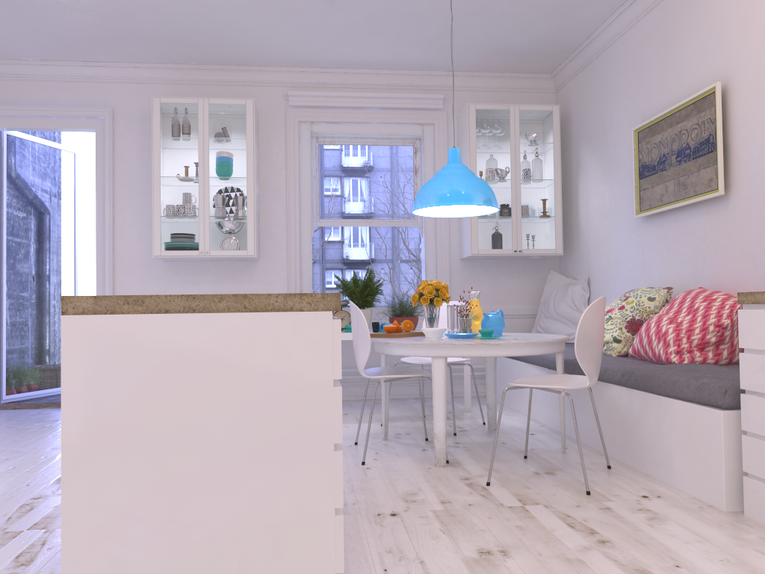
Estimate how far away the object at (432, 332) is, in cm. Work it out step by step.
Opposite edges: (421, 330), (446, 330)
Physical size: about 14.1 cm
Apparent size = 446 - 421 = 25 px
Focal length: about 660 px
Distance = focal length * physical size / apparent size = 660 * 14.1 / 25 = 372.2 cm
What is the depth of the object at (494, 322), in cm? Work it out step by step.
Opposite edges: (492, 311), (493, 337)
Physical size: about 15.4 cm
Apparent size = sqrt((493 - 492)^2 + (337 - 311)^2) = 26 px
Distance = focal length * physical size / apparent size = 660 * 15.4 / 26 = 390.9 cm
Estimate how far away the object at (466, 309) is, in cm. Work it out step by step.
Opposite edges: (469, 291), (461, 332)
Physical size: about 24.7 cm
Apparent size = sqrt((469 - 461)^2 + (332 - 291)^2) = 42 px
Distance = focal length * physical size / apparent size = 660 * 24.7 / 42 = 388.1 cm
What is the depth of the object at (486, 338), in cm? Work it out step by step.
Opposite edges: (474, 338), (500, 338)
Physical size: about 14.3 cm
Apparent size = 500 - 474 = 26 px
Distance = focal length * physical size / apparent size = 660 * 14.3 / 26 = 363.0 cm
